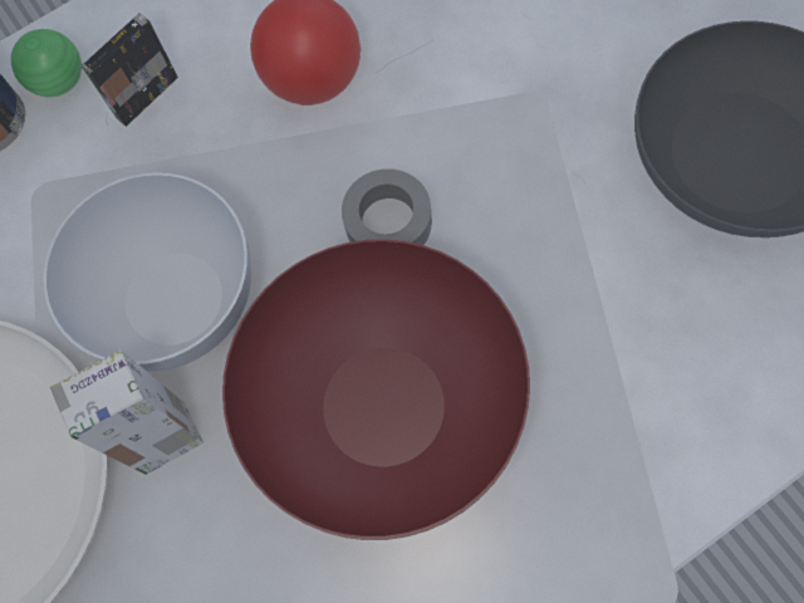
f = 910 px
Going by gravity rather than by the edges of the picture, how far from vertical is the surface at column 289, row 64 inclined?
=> 39°
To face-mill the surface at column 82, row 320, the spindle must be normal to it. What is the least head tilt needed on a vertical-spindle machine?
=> 65°
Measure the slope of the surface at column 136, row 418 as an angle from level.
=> 90°
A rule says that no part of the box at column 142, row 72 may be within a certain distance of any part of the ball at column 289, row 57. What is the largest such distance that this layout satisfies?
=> 5.6 cm
